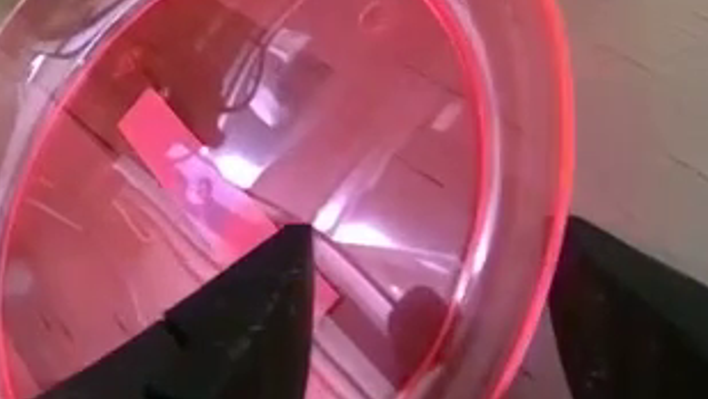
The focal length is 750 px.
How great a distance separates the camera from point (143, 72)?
0.177 metres

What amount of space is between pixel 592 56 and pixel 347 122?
0.046 m

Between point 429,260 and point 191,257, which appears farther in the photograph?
point 191,257

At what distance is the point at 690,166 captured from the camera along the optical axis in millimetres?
106

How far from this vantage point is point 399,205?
12.9 centimetres

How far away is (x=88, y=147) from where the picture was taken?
17.8 centimetres

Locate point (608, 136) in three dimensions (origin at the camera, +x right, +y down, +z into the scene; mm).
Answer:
(39, -10, 114)

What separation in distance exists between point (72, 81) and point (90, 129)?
0.018 meters

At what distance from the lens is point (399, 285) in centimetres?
12.5

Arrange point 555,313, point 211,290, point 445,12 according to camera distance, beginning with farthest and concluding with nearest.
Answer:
point 445,12 > point 555,313 > point 211,290

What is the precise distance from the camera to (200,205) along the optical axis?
0.503 feet

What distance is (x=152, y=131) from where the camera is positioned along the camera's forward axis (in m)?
0.168

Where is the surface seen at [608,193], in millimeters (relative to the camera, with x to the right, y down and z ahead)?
(38, -1, 111)

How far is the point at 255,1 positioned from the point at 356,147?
0.049 metres

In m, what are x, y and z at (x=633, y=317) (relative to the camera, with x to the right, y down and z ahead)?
(0.031, 0.013, 0.082)

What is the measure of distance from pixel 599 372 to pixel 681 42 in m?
0.054

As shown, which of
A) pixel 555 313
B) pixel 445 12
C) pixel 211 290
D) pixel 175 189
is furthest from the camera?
pixel 175 189

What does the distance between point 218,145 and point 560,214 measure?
7.5 cm

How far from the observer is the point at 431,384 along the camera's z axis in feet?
0.385

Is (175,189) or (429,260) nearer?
(429,260)

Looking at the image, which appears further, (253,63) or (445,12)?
(253,63)

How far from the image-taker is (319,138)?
0.143m
